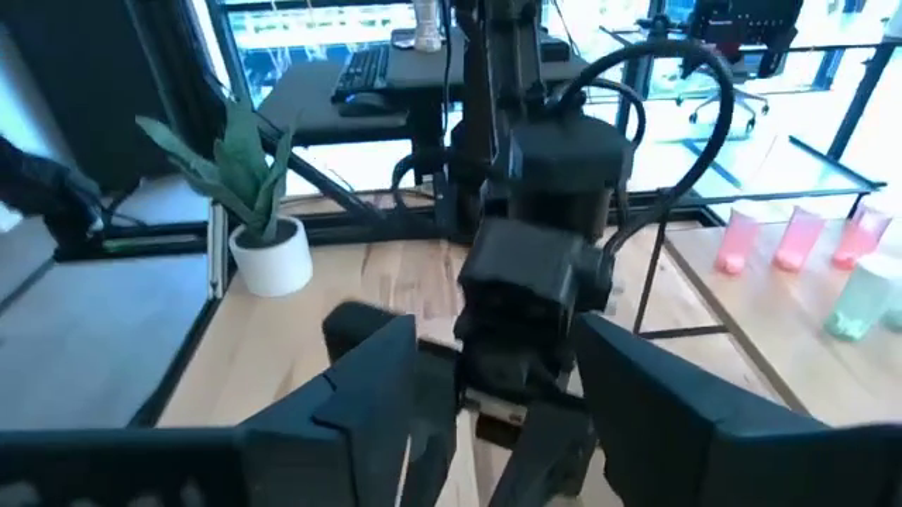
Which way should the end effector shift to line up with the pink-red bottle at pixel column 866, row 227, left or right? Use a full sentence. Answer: In this image, the pink-red bottle at pixel column 866, row 227 sits on the gripper's right.
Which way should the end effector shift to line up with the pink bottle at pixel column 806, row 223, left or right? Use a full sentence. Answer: In this image, the pink bottle at pixel column 806, row 223 sits on the gripper's right.
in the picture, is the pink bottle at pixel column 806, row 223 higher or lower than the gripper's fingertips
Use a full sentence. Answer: In the picture, the pink bottle at pixel column 806, row 223 appears higher than the gripper's fingertips.
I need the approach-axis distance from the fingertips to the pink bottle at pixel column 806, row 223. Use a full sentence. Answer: For the fingertips to be even with the pink bottle at pixel column 806, row 223, the arm must advance 259 millimetres.
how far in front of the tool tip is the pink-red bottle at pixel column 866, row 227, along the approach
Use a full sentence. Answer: Looking down the gripper's axis, the fingertips are behind the pink-red bottle at pixel column 866, row 227 by 262 millimetres.
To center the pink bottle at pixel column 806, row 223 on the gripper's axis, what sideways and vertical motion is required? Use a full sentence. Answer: The in-plane displacement from the gripper axis to the pink bottle at pixel column 806, row 223 amounts to 271 millimetres to the right and 50 millimetres down.
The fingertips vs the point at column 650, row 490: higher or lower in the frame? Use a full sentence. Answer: The fingertips are higher in the frame.
